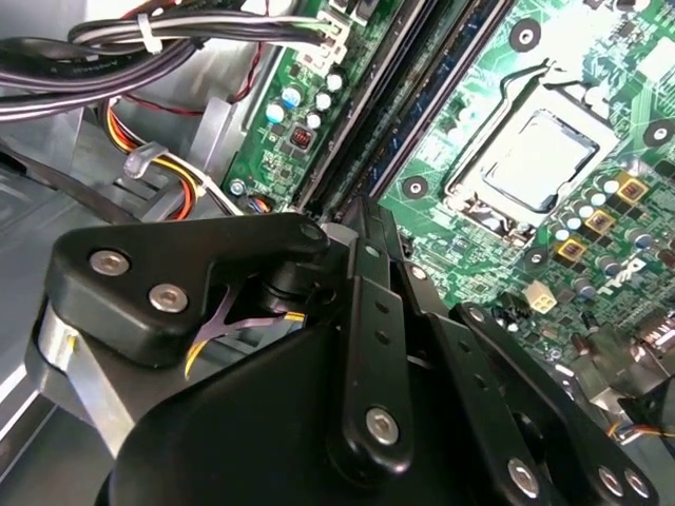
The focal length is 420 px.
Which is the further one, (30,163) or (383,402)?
(30,163)

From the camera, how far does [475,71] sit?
17.1cm

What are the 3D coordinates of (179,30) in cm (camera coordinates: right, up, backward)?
(-4.5, 6.3, -11.9)

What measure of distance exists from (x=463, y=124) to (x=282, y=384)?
150 mm

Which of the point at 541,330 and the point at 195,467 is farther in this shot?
the point at 541,330

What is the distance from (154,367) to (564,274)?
0.212 metres

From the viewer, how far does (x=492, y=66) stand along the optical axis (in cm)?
16.9

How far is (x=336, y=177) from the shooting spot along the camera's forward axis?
0.191 meters

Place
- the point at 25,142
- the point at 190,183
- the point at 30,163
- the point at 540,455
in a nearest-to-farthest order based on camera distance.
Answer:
the point at 540,455
the point at 30,163
the point at 25,142
the point at 190,183

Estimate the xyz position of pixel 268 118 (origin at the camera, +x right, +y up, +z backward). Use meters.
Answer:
(-0.029, 0.056, -0.179)

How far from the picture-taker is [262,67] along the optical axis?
0.601ft

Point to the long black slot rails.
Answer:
(398, 120)

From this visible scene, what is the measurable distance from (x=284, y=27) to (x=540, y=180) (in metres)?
0.129

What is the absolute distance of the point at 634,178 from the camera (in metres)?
0.189

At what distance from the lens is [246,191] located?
0.205 metres

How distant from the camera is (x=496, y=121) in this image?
0.585 feet

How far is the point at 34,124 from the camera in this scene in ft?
0.487

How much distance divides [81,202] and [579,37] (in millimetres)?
195
